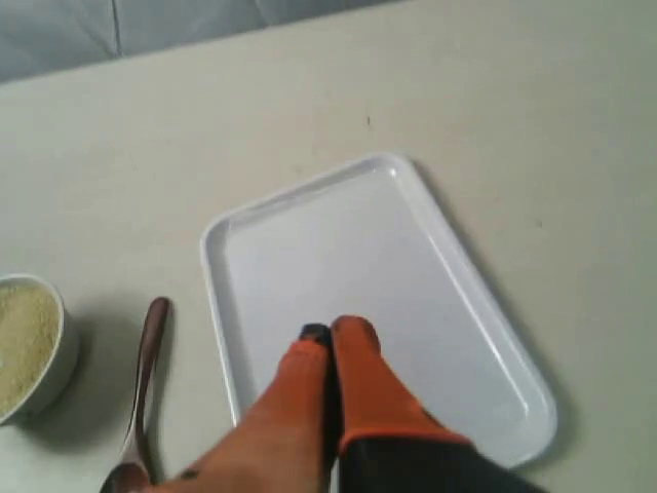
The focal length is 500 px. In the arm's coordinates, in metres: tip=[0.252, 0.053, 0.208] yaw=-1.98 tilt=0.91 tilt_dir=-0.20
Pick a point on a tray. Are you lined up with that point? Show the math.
Tray: pixel (359, 258)
Spot straight below the gripper: (414, 463)
Gap right in the image ≈ -0.033 m
Gap up in the image ≈ 0.149 m
Image right, in the arm's axes = (cos(yaw), sin(yaw)) = (cos(-1.98), sin(-1.98)) = (-0.398, -0.917)
Image up, in the arm's axes = (-sin(yaw), cos(yaw)) = (0.917, -0.398)
Move = gap right × image right + gap up × image up = -0.033 × (-0.398, -0.917) + 0.149 × (0.917, -0.398) = (0.150, -0.029) m
Target = tip + move = (0.252, 0.053) + (0.150, -0.029) = (0.402, 0.024) m
Distance to move = √(0.150² + (-0.029)²) = 0.153 m
Lined up (within 0.02 m)? 0.153 ≥ 0.02, so no
